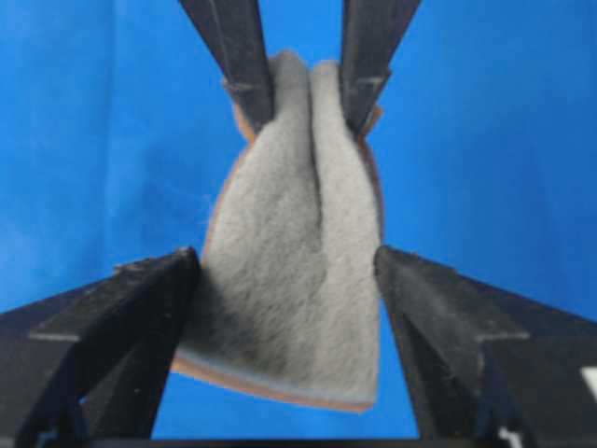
Q1. In terms of depth, which comes first from the camera: the point at (355, 111) or the point at (575, 186)?
A1. the point at (355, 111)

Q2. How far away does the point at (379, 425) sit from the point where this was shot? I need it in centimetres. No need to be exact. Don't use digits.
A2. twenty-nine centimetres

Q3. i need the depth for the point at (55, 225)
I need it in centimetres. No need to be exact. Don't use digits.
A3. thirty-three centimetres

